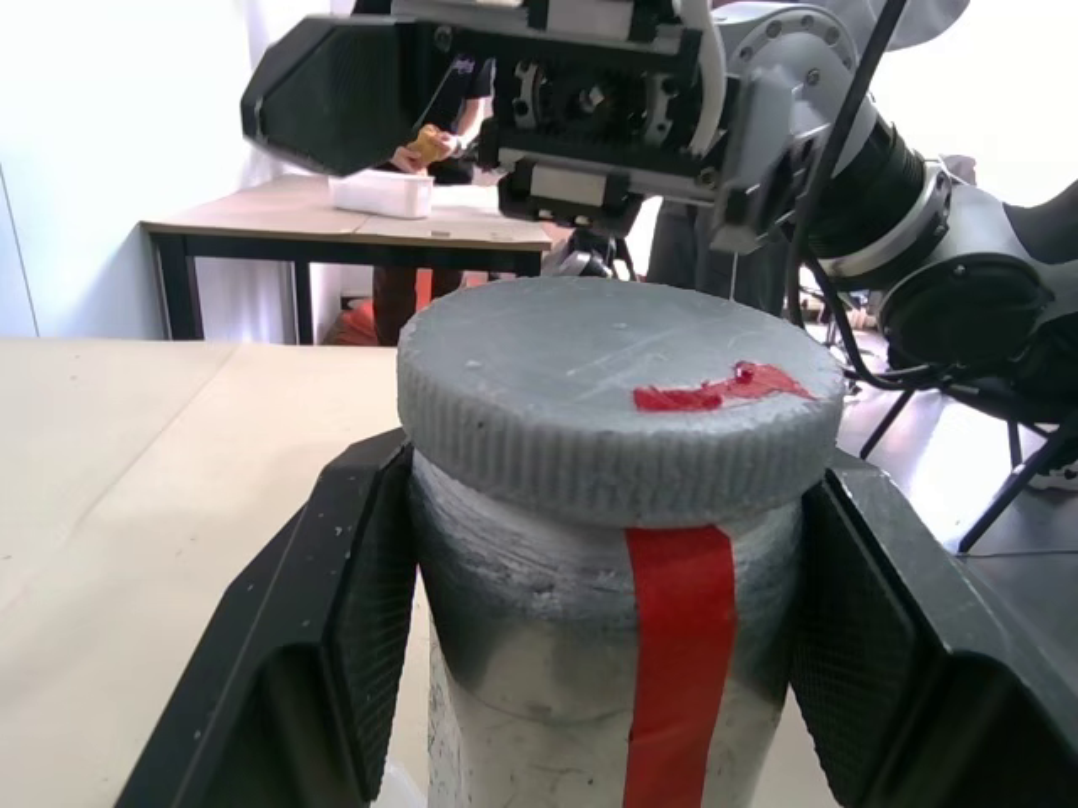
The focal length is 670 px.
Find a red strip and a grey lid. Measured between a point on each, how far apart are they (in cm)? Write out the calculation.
Red strip: pixel (683, 568), depth: about 6.4 cm
Grey lid: pixel (517, 371), depth: about 6.9 cm
Difference in the image plane: about 2.5 cm
Depth difference = 6.9 - 6.4 = 0.5 cm
Straight-line distance = sqrt(difference in the image plane^2 + depth difference^2) = sqrt(2.5^2 + 0.5^2) = 2.5 cm
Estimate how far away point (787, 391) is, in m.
0.07
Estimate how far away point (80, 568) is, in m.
0.33
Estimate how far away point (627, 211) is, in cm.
16.9
